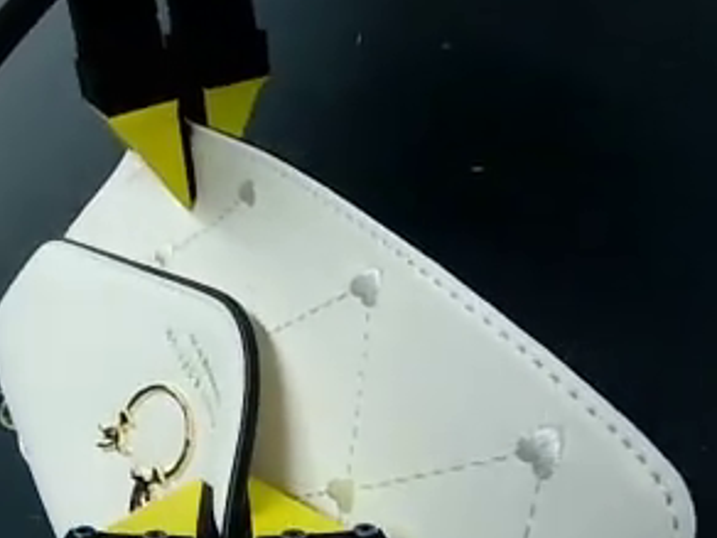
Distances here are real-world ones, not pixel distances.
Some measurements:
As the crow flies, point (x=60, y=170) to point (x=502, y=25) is 26 cm.
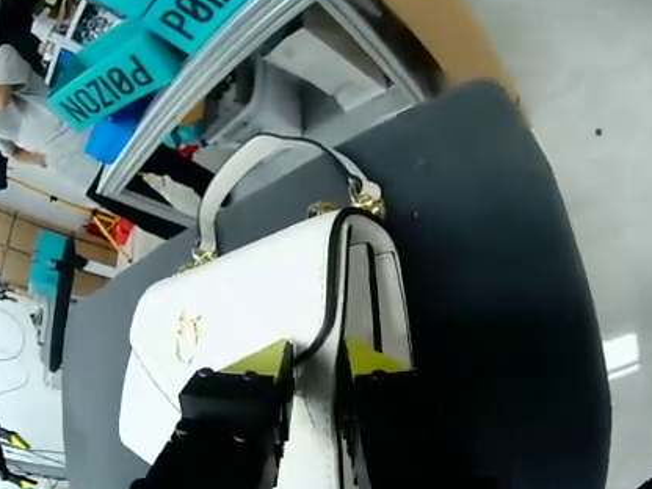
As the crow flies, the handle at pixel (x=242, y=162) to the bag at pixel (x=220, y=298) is 14 cm.
